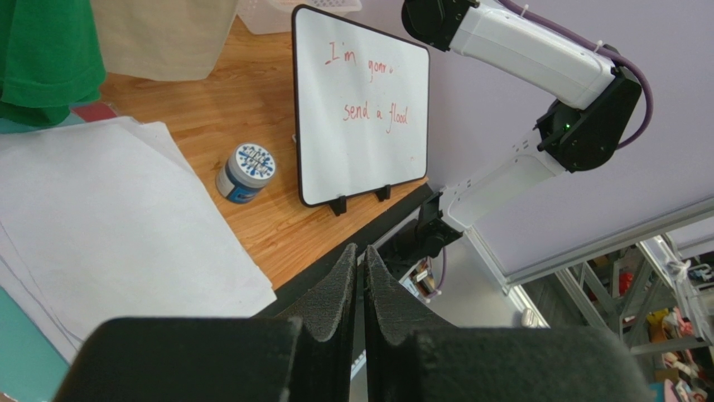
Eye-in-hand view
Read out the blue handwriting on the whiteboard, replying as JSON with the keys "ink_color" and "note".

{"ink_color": "red", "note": "The handwriting on the whiteboard is red, not blue; it appears to read 'I'm gonna send a flood', though the end of the first line is unclear."}

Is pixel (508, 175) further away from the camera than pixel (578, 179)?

no

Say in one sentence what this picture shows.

A wooden surface holds a whiteboard with red handwriting, a small round tub, white paper and folded fabric, with a white and black robot arm beside it.

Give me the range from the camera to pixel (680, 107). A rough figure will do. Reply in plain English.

The camera sees pixel (680, 107) at a depth of 646 mm.

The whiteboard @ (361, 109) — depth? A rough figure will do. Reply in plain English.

The depth of the whiteboard @ (361, 109) is 650 mm.

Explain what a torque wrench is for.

A torque wrench tightens a bolt or nut to a chosen torque, so it is neither too loose nor too tight.

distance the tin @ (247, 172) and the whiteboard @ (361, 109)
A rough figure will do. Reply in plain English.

The distance separating the tin @ (247, 172) and the whiteboard @ (361, 109) is roughly 257 mm.

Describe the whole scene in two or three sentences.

The view looks past dark gripper fingers at a wooden surface with a small round tub, white sheets, and green and beige cloth on it. A whiteboard with red handwriting stands on small black feet near the edge. To the right, a jointed white and black robot arm with a purple cable is in front of a pale panel, and a cluttered area shows in the lower right corner.

